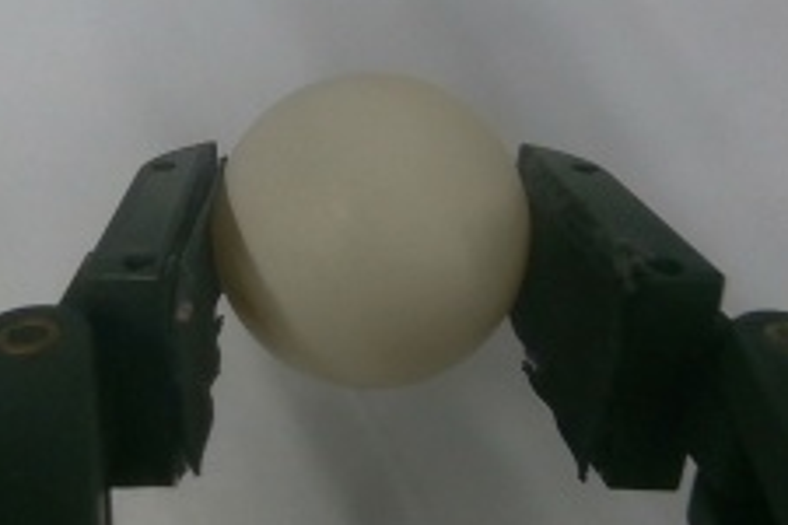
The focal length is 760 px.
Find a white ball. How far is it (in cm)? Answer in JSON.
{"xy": [369, 211], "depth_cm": 7.4}
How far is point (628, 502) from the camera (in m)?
0.162
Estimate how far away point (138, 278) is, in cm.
6.3
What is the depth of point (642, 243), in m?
0.068
